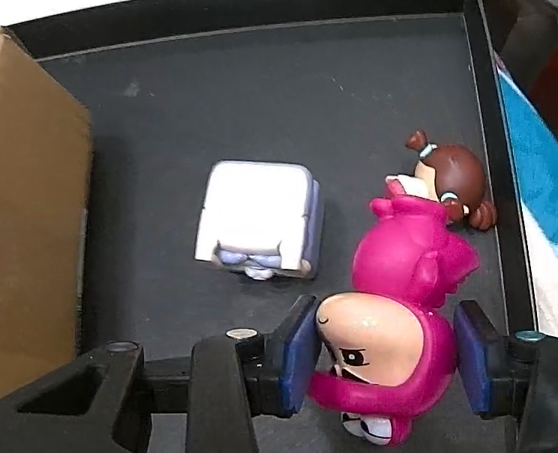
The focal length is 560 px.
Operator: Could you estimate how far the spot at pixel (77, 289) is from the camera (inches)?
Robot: 9.6 in.
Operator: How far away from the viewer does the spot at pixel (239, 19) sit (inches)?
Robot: 11.6 in.
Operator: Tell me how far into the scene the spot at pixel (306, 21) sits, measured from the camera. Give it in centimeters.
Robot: 29.3 cm.
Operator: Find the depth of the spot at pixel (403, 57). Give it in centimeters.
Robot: 28.0 cm.
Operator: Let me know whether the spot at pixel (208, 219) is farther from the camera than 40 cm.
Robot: Nope.
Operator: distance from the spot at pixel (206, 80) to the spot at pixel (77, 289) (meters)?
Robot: 0.130 m.
